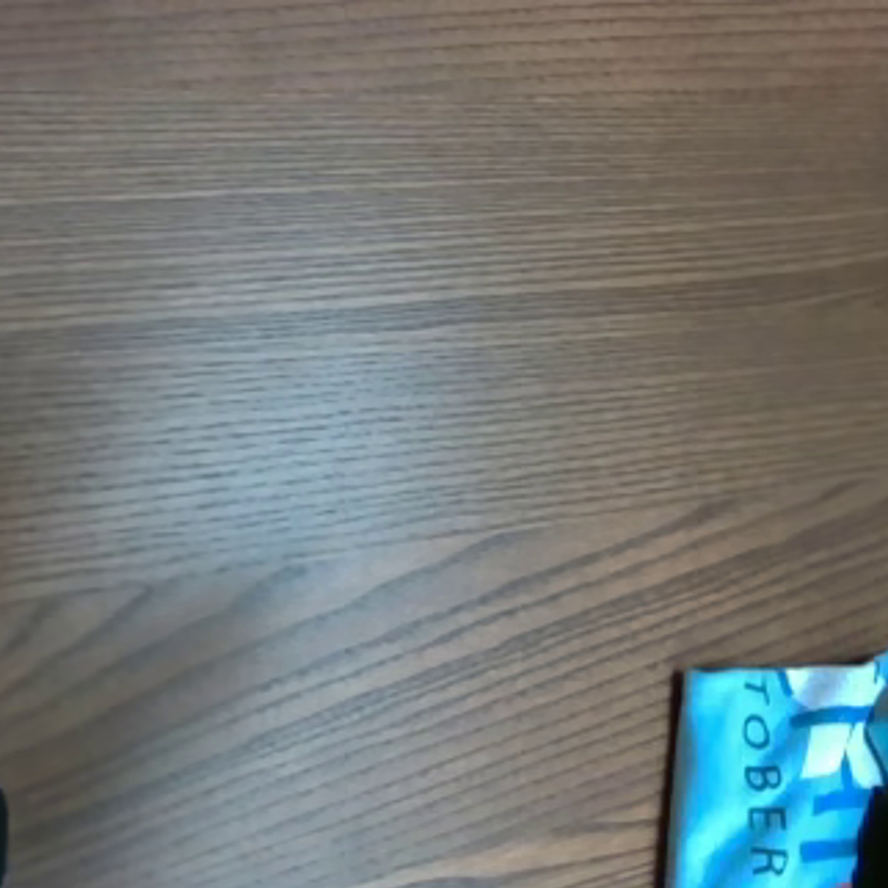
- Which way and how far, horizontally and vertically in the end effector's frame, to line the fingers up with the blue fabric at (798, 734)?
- right 0.148 metres and down 0.174 metres
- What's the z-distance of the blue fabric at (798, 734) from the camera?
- around 0.364 metres
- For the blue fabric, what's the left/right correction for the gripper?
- right 0.148 metres
